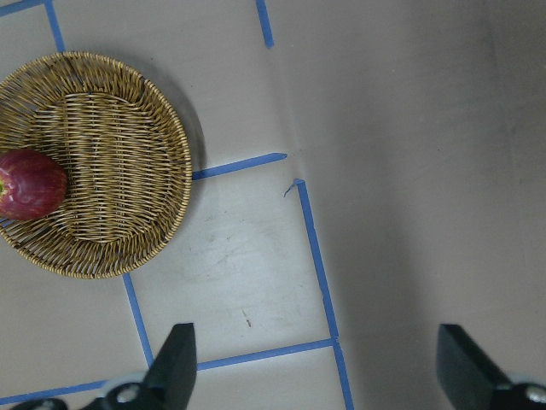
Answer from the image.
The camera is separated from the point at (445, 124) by 443 mm.
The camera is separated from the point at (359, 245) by 464 mm.
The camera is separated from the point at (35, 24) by 454 mm.
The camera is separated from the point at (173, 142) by 445 mm.
